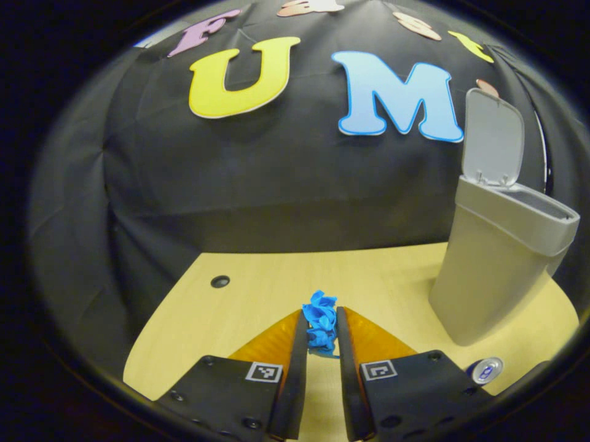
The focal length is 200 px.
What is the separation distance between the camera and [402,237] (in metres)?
0.556

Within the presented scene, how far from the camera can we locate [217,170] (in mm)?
494

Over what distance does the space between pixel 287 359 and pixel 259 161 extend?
487 mm

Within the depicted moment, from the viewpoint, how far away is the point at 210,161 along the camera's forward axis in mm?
484

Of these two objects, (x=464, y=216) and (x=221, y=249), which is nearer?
(x=464, y=216)

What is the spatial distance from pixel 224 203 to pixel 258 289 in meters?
0.287

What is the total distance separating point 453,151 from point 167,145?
34.12 inches

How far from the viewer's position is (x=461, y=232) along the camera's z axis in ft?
0.795

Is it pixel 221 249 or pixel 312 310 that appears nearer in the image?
pixel 312 310

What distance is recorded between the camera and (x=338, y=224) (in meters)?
0.550

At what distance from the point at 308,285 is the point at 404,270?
29.4 cm

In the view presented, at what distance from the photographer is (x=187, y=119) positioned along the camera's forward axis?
432mm

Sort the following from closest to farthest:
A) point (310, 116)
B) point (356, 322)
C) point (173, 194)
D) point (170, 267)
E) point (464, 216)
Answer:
point (356, 322) < point (464, 216) < point (310, 116) < point (173, 194) < point (170, 267)

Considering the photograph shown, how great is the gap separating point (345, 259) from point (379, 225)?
16.2cm

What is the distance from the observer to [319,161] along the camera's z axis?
47.5 centimetres

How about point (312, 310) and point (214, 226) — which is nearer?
point (312, 310)

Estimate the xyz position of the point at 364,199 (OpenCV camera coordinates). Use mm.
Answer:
(190, -69, 511)

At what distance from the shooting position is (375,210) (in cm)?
52.3

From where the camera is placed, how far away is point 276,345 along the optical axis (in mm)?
86

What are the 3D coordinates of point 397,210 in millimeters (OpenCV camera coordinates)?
(299, -37, 518)

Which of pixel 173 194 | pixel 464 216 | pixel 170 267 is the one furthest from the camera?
pixel 170 267

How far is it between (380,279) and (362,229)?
173 millimetres

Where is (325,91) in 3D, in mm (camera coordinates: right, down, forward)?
(64, -376, 397)
